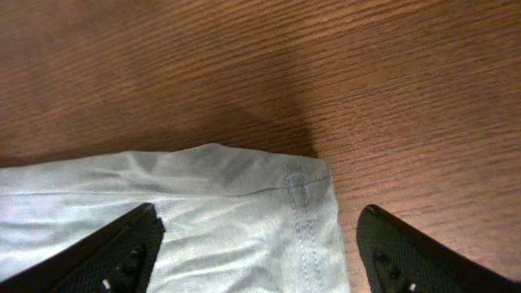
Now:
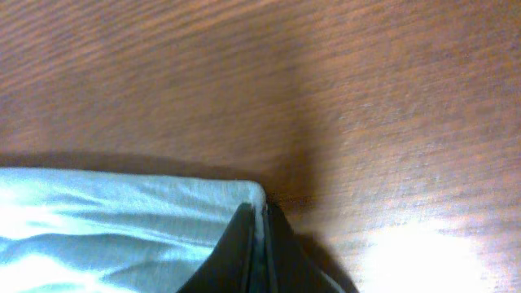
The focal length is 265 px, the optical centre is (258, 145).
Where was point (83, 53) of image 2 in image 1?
[120, 87]
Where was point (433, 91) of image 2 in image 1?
[368, 115]
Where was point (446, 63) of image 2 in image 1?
[375, 96]
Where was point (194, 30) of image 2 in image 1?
[205, 72]
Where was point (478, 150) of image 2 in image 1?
[400, 154]
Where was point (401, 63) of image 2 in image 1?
[347, 96]
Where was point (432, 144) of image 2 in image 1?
[370, 151]
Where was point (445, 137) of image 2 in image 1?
[379, 145]
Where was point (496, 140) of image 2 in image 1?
[412, 147]
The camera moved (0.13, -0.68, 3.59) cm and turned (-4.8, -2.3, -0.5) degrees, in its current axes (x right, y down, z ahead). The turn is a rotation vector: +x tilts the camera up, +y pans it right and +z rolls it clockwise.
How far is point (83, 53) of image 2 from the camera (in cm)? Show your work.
Match in image 1: (120, 87)
Lens distortion: small
With the camera's turn undone = (120, 87) rotated by (4.8, 2.3, 0.5) degrees = (131, 63)
Shift in x = 131 - 83 = 48 px
Pixels from centre = 131 - 258 = -127 px
Depth = (focal length * move right - pixels from centre * move ahead) / shift = (265 * 0.13 - (-127) * 3.59) / 48 = (34.45 - (-455.93)) / 48 = 490.38 / 48 = 10.2 cm
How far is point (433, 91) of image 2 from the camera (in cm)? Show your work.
Match in image 1: (368, 115)
Lens distortion: small
With the camera's turn undone = (368, 115) rotated by (4.8, 2.3, 0.5) degrees = (383, 93)
Shift in x = 383 - 433 = -50 px
Pixels from centre = 383 - 258 = 125 px
Depth = (focal length * move right - pixels from centre * move ahead) / shift = (265 * 0.13 - 125 * 3.59) / (-50) = (34.45 - 448.75) / (-50) = -414.3 / (-50) = 8.3 cm
